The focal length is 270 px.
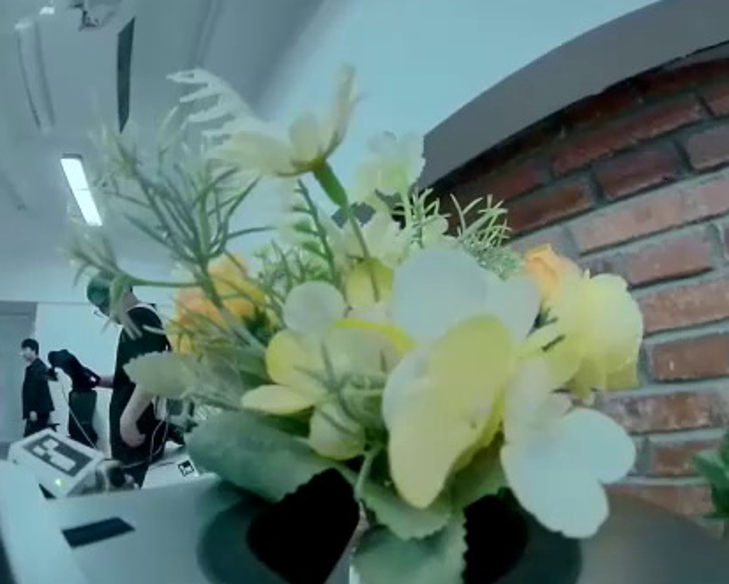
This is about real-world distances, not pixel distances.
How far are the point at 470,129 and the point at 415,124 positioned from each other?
80mm

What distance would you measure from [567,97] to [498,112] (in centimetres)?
9.4

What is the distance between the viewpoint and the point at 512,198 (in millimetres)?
367

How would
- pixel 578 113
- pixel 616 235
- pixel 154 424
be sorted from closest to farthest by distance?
pixel 616 235
pixel 578 113
pixel 154 424

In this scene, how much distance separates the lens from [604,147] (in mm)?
255

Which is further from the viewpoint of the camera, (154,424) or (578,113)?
(154,424)

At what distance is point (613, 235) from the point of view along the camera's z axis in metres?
0.25

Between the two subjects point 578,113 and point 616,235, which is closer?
point 616,235

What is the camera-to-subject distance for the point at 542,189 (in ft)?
1.08

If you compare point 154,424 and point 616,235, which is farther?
point 154,424

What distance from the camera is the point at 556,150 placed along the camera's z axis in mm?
310

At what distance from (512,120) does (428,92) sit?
12.9 cm

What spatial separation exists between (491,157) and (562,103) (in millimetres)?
147

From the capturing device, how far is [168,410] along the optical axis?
1.03 metres

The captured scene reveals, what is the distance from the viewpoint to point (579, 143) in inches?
11.12

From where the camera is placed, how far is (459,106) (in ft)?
0.97

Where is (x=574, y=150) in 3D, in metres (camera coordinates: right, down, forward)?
(0.285, -0.207, 0.289)

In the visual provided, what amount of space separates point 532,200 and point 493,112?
13.7 centimetres

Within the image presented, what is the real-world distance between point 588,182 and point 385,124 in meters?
0.33

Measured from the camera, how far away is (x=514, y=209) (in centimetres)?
36.5

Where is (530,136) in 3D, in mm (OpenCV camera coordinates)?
(248, -248, 342)

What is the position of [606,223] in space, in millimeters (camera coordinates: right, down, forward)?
(299, -96, 257)

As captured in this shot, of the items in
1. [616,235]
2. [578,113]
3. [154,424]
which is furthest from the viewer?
[154,424]
